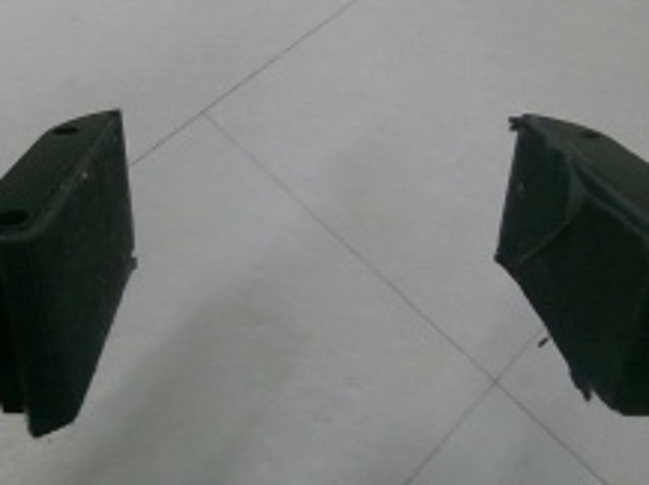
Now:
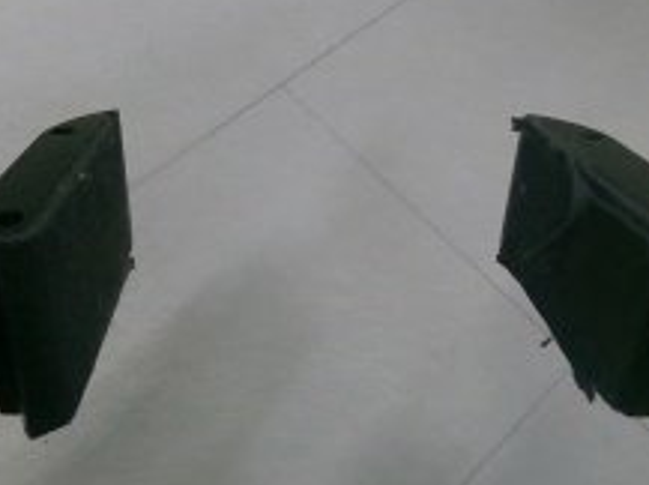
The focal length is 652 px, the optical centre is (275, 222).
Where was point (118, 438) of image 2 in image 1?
[36, 479]
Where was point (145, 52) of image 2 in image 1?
[66, 85]
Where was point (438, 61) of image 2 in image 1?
[359, 82]
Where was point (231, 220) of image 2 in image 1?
[151, 252]
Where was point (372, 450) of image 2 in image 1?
[291, 479]
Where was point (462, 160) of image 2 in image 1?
[382, 181]
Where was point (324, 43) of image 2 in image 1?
[246, 68]
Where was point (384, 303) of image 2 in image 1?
[303, 330]
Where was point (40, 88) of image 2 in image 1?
out of view
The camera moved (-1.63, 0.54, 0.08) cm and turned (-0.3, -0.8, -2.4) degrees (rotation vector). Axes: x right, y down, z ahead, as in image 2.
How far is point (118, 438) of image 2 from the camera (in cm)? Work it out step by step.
Match in image 1: (36, 479)
Lens distortion: small
Without the rotation = (36, 479) rotated by (0.3, 0.8, 2.4) degrees = (36, 464)
Parallax in x = 36 - 118 = -82 px
Pixels from centre = 36 - 275 = -239 px
Depth = (focal length × move right - pixels from centre × move ahead) / parallax = (652 × (-1.63) - (-239) × 0.08) / (-82) = (-1062.76 - (-19.12)) / (-82) = -1043.64 / (-82) = 12.7 cm
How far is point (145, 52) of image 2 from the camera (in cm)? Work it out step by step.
Match in image 1: (66, 85)
Lens distortion: small
Without the rotation = (66, 85) rotated by (0.3, 0.8, 2.4) degrees = (82, 74)
Parallax in x = 82 - 145 = -63 px
Pixels from centre = 82 - 275 = -193 px
Depth = (focal length × move right - pixels from centre × move ahead) / parallax = (652 × (-1.63) - (-193) × 0.08) / (-63) = (-1062.76 - (-15.44)) / (-63) = -1047.32 / (-63) = 16.6 cm
